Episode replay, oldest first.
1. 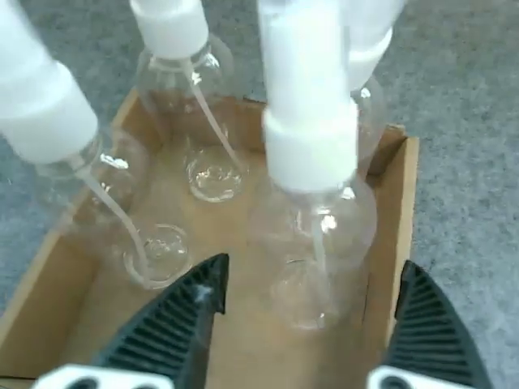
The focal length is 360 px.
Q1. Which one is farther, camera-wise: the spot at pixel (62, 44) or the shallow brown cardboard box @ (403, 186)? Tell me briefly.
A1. Farther: the spot at pixel (62, 44)

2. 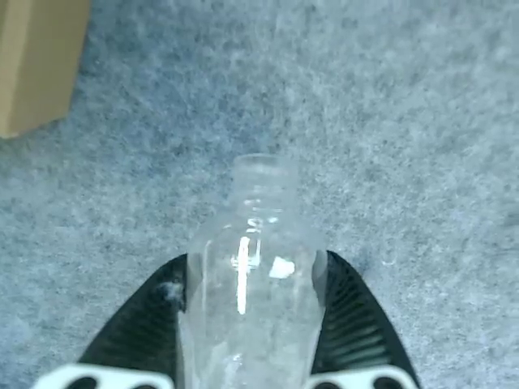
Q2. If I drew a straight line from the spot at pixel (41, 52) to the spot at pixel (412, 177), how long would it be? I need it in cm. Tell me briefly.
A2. Straight line: 13.8 centimetres.

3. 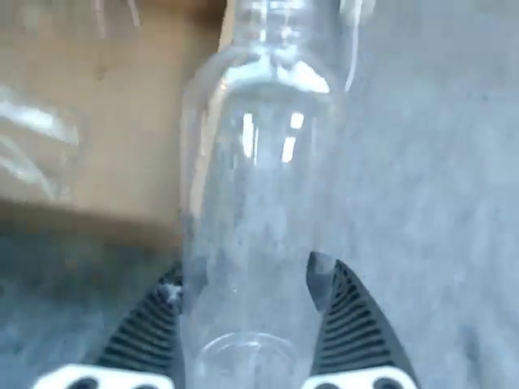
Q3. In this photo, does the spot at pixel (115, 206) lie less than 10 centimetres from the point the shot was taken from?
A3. Nope

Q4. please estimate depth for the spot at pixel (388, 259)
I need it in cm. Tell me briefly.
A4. About 18.3 centimetres from the camera.

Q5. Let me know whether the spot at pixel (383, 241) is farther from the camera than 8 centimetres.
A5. Yep

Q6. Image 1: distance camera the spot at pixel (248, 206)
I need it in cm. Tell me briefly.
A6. Close to 20.8 centimetres.

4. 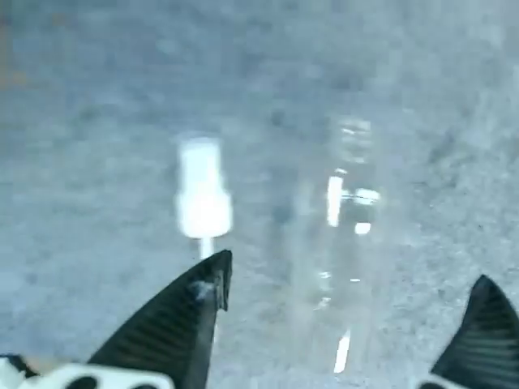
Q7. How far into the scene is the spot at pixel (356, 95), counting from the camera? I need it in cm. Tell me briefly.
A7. 14.1 centimetres from the camera.

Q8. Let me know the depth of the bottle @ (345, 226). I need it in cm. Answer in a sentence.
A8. It's about 17.0 centimetres away.

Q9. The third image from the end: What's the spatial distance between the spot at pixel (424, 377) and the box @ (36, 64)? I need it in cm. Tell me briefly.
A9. Roughly 21.7 centimetres in a straight line.

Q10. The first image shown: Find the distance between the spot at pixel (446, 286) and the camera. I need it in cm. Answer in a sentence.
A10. It's roughly 18.6 centimetres from the lens.

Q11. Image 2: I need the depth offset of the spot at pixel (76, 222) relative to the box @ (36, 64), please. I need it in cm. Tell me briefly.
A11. Close to 5.3 centimetres.

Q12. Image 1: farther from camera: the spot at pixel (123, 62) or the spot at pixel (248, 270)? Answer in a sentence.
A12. The spot at pixel (123, 62), it's more distant.

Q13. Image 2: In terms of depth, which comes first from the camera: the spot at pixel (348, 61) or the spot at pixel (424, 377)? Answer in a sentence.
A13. The spot at pixel (348, 61) is nearer.

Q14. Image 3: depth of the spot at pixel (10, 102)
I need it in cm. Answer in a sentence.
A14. Its depth is about 18.4 centimetres.

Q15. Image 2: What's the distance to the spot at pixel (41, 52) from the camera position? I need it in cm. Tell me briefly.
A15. 10.3 centimetres from the camera.

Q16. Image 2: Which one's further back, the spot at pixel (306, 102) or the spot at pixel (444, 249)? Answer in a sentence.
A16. The spot at pixel (444, 249) is further.

